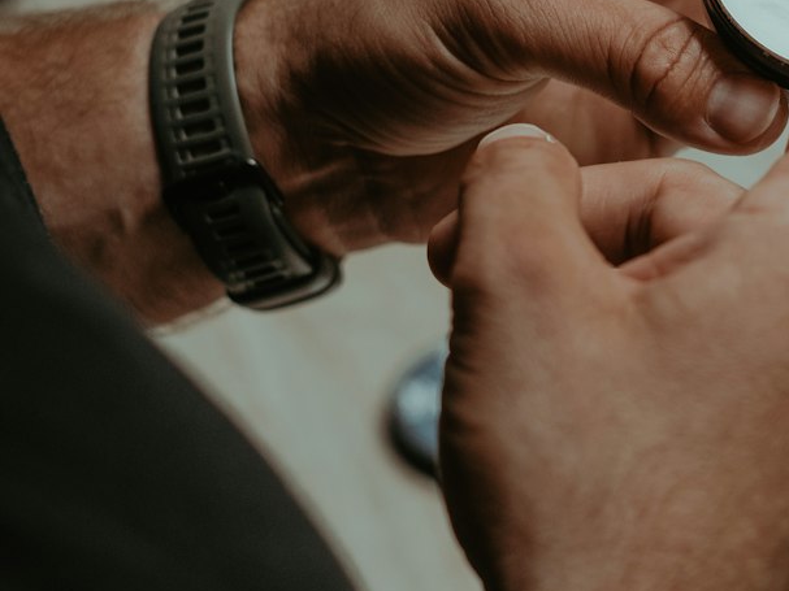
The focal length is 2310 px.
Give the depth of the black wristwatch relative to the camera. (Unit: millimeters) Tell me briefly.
About 576 mm.
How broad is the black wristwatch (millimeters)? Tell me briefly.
Somewhere near 23 mm.
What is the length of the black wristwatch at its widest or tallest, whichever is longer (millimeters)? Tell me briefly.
About 78 mm, I think.
